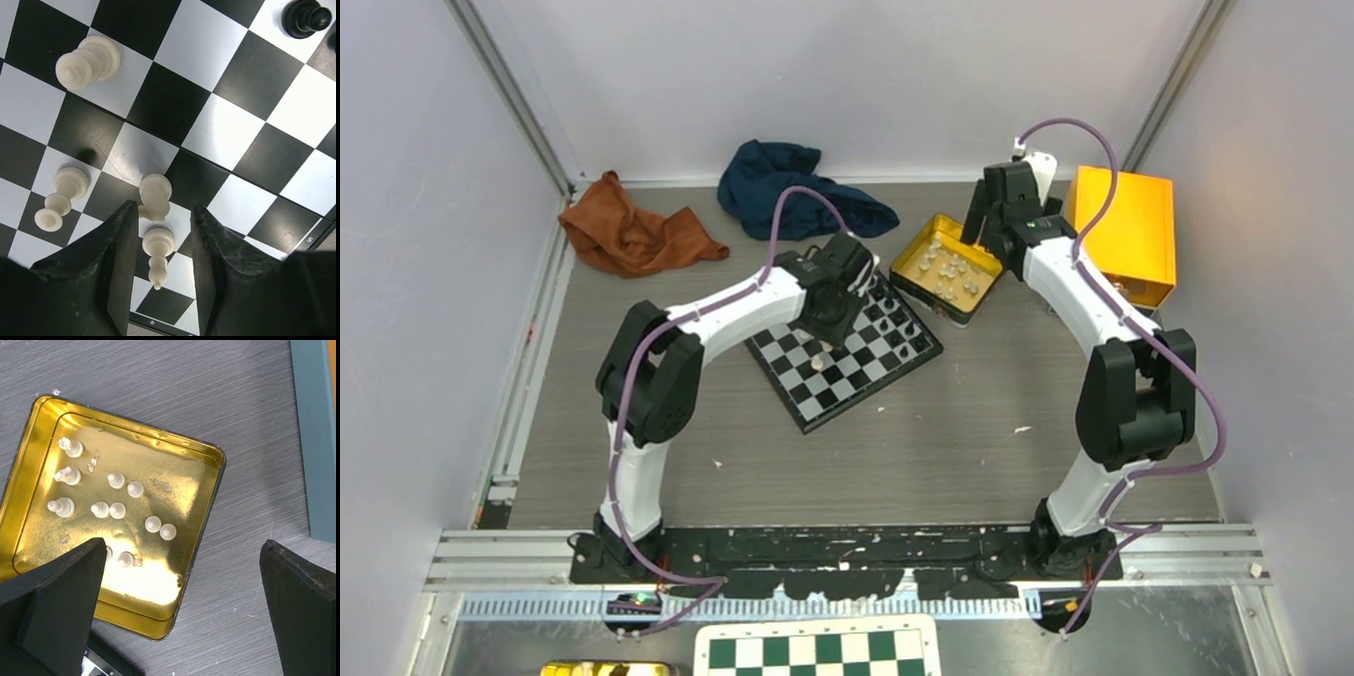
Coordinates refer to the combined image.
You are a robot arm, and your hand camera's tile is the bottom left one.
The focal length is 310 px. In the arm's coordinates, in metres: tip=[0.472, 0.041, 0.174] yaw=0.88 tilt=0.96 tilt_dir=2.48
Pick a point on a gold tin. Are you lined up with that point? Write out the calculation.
Gold tin: at (34, 426)
Spot straight below the gripper: (188, 540)
Offset right in the picture ≈ -0.133 m
Offset up in the picture ≈ 0.099 m
Picture right, in the arm's axes = (cos(yaw), sin(yaw)) = (cos(0.88), sin(0.88)) = (0.637, 0.771)
Picture up, in the arm's axes = (-sin(yaw), cos(yaw)) = (-0.771, 0.637)
Move = offset right × picture right + offset up × picture up = -0.133 × (0.637, 0.771) + 0.099 × (-0.771, 0.637) = (-0.161, -0.039) m
Target = tip + move = (0.472, 0.041) + (-0.161, -0.039) = (0.311, 0.002) m
Length of the move = √((-0.161)² + (-0.039)²) = 0.166 m
Lined up (within 0.02 m)? 0.166 ≥ 0.02, so no
